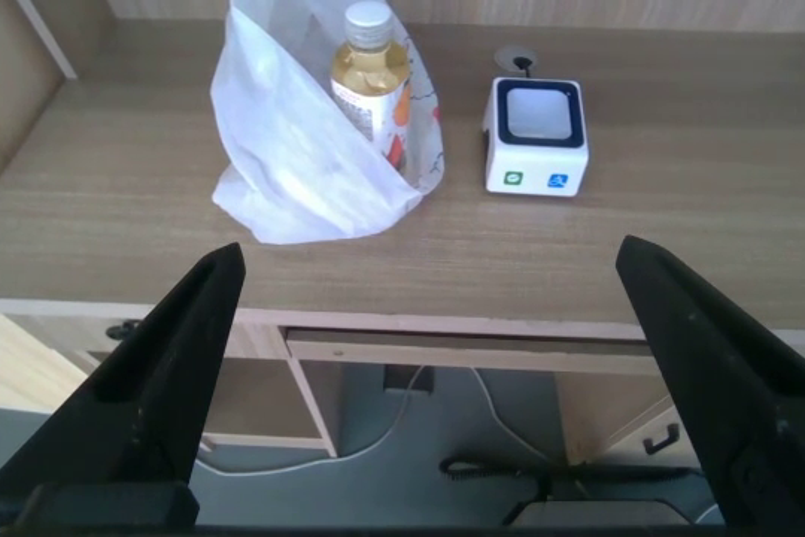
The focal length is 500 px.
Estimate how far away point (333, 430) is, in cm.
98.6
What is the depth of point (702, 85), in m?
0.640
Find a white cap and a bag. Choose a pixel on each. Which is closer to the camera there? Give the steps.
White cap: at (371, 35), depth ≈ 39.3 cm
Bag: at (312, 187), depth ≈ 44.6 cm
Depths: 39.3 < 44.6
Answer: white cap
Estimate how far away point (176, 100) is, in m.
0.616
